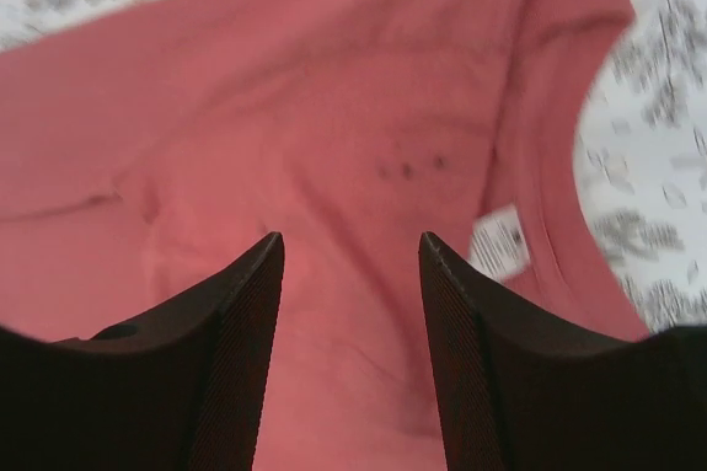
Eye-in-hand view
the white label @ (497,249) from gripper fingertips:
9.3 cm
